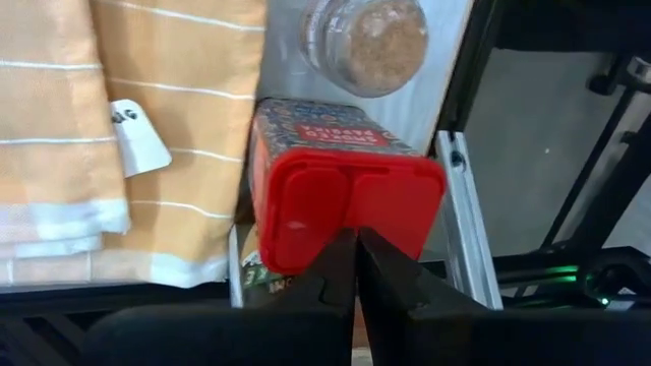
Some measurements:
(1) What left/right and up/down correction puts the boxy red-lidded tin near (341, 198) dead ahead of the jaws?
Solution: Left: 0.6 centimetres, up: 1.4 centimetres.
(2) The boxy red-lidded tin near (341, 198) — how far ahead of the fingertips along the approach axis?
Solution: 0.5 centimetres.
